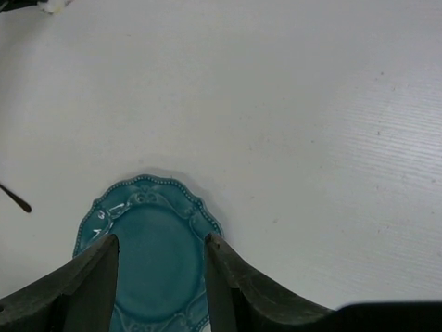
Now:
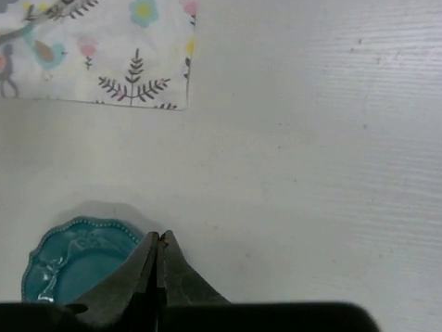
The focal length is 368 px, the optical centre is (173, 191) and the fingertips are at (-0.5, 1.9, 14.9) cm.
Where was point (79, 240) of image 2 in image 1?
[139, 194]
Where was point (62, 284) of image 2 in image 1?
[114, 231]
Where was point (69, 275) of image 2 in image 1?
[123, 224]
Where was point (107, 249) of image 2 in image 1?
[162, 205]
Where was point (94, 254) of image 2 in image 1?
[149, 208]
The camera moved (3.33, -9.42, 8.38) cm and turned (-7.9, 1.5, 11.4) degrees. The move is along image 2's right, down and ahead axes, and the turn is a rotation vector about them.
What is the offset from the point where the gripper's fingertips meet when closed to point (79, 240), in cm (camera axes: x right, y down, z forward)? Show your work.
Same point in image 1: (139, 194)
Lens distortion: small
Corrected for the turn = (139, 194) rotated by (7.9, -1.5, -11.4) degrees = (125, 151)
Disparity in y = 151 - 240 = -89 px
Pixels from centre = 151 - 191 = -40 px
Depth = (focal length · move down - pixels from centre · move ahead) / disparity = (368 · (-9.42) - (-40) · 8.38) / (-89) = (-3466.56 - (-335.2)) / (-89) = -3131.36 / (-89) = 35.2 cm
Right of the camera = (x - centre x) · depth / focal length = (79 - 173) · 35.2 / 368 = -9.0 cm
Down from the camera = (y - centre y) · depth / focal length = (240 - 191) · 35.2 / 368 = 4.7 cm
From the fingertips = (right, down, depth) - fingertips = (-9.0, 4.7, 35.2) - (-0.5, 1.9, 14.9) = (-8.5, 2.8, 20.3) cm
If I closed now, would that point be between the fingertips? no
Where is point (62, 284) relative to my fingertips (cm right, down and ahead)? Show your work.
Same point in image 1: (114, 231)
Lens distortion: small
Corrected for the turn = (114, 231) rotated by (7.9, -1.5, -11.4) degrees = (109, 192)
Disparity in y = 192 - 284 = -92 px
Pixels from centre = 192 - 191 = 1 px
Depth = (focal length · move down - pixels from centre · move ahead) / disparity = (368 · (-9.42) - 1 · 8.38) / (-92) = (-3466.56 - 8.38) / (-92) = -3474.94 / (-92) = 37.8 cm
Right of the camera = (x - centre x) · depth / focal length = (62 - 173) · 37.8 / 368 = -11.4 cm
Down from the camera = (y - centre y) · depth / focal length = (284 - 191) · 37.8 / 368 = 9.6 cm
From the fingertips = (right, down, depth) - fingertips = (-11.4, 9.6, 37.8) - (-0.5, 1.9, 14.9) = (-10.9, 7.7, 22.9) cm
If I closed now, would that point be between the fingertips? no
